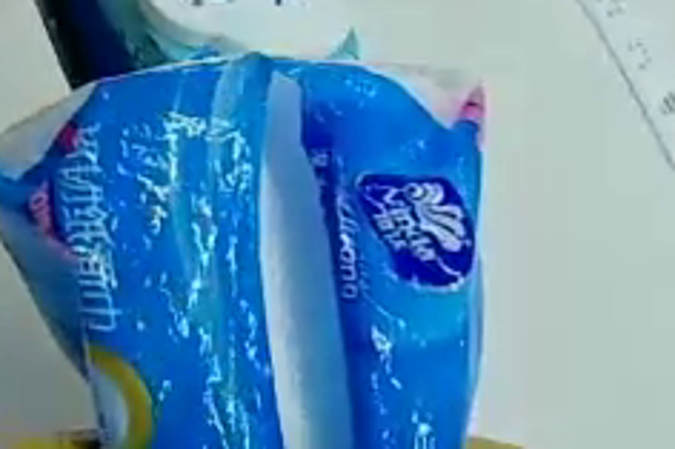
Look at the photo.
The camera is 23.0 cm above the table.
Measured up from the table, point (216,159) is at 15.4 cm.
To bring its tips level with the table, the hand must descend 10.1 cm.
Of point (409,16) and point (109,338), point (409,16) is lower.
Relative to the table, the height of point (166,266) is 15.3 cm.
